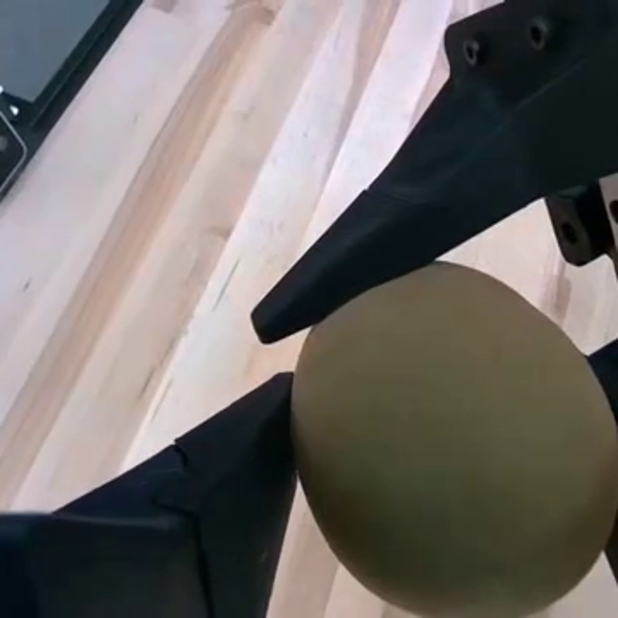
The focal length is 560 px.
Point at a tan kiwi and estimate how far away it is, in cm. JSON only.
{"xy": [454, 426], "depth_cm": 7.3}
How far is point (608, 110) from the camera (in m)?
0.086
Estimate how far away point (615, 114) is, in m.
0.086
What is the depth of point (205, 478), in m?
0.066
